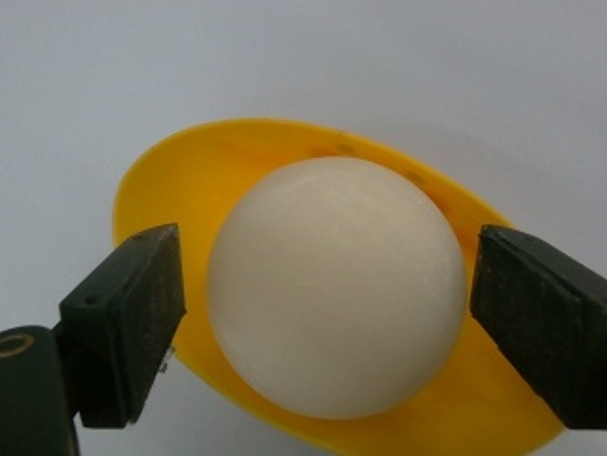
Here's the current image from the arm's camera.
Question: Give me the direct distance from the white ball @ [334, 285] to the yellow bowl @ [181, 171].
Answer: 2.6 inches.

Question: How far apart, point to point, are pixel [585, 29] and pixel [19, 124]?
Answer: 9.6 inches.

Question: How much distance separates the camera from the white ball @ [334, 285]?
Answer: 3.0 inches.

Question: How much farther from the viewer is the yellow bowl @ [181, 171] than pixel [340, 285]?
Answer: 1.7 inches.

Question: distance from camera to pixel [277, 323]?
Answer: 3.1 inches.

